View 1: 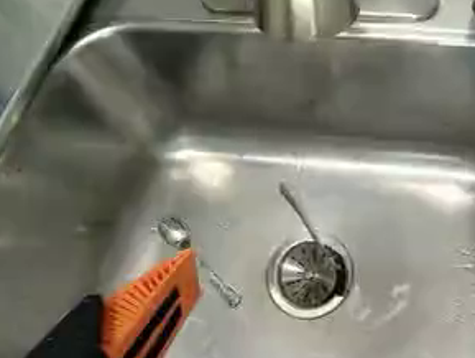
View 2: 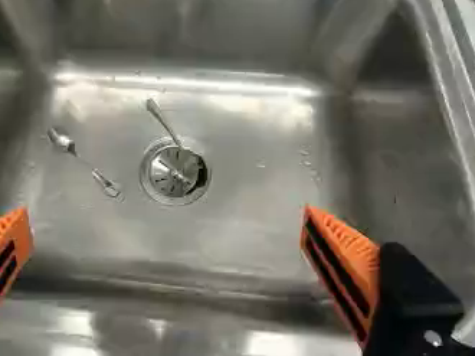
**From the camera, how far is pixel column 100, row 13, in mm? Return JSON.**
{"answer_mm": 461}

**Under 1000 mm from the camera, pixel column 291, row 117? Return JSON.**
{"answer": true}

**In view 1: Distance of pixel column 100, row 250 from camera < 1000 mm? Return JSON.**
{"answer": true}

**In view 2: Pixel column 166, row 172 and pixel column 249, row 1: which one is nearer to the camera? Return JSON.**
{"answer": "pixel column 249, row 1"}

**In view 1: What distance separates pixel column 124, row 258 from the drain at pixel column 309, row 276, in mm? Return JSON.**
{"answer_mm": 243}

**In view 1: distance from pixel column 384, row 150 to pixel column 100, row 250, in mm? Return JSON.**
{"answer_mm": 385}

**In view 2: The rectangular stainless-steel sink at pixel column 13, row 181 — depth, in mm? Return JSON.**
{"answer_mm": 468}

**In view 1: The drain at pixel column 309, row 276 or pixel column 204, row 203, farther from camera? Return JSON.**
{"answer": "pixel column 204, row 203"}

